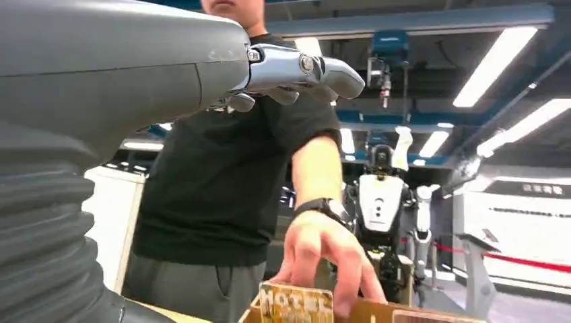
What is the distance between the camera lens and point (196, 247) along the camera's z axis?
63.4cm

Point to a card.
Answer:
(296, 303)

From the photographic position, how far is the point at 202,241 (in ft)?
2.084

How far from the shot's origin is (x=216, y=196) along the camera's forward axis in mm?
641
